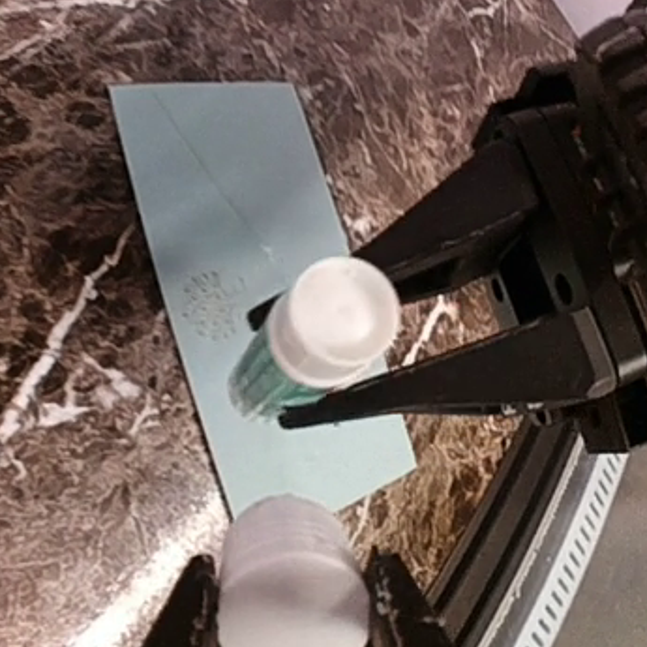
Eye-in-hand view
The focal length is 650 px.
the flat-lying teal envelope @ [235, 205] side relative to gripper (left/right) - left
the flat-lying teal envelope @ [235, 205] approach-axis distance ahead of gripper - 21.9 centimetres
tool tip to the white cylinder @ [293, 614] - 1.3 centimetres
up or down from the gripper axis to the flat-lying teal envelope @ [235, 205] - down
